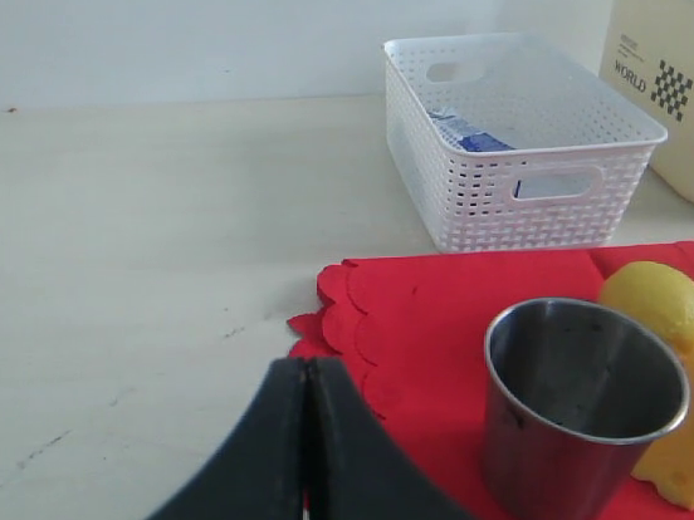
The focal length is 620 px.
Query: Quick sanity check: is the lemon at <651, 292> closer than 60 cm to the end effector tips?
Result: yep
Query: Vertically, in the gripper's view, how far is the cheese at <674, 461> from the jaws' center line?
Result: down: 12.6 cm
Query: Is the fingertip distance to the cup at <587, 386> shorter than 9 cm?
Result: nope
Query: Would the hand remain short of the cheese at <674, 461> following a 30 cm forward move along its axis?
Result: nope
Query: With respect to the gripper, is the cheese at <674, 461> located on the left or on the right?
Result: right
